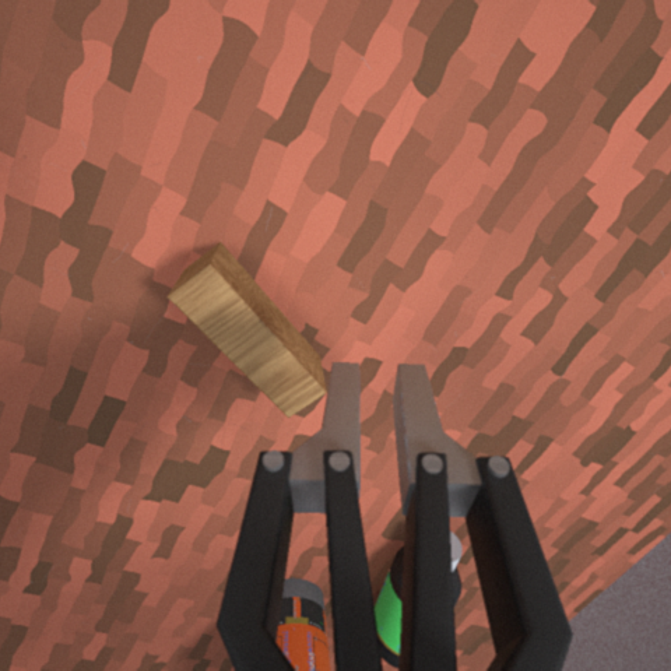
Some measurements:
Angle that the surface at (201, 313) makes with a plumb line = 90°
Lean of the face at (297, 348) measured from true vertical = 1°
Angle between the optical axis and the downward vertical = 27°
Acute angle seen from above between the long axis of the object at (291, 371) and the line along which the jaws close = 54°
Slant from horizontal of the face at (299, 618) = 90°
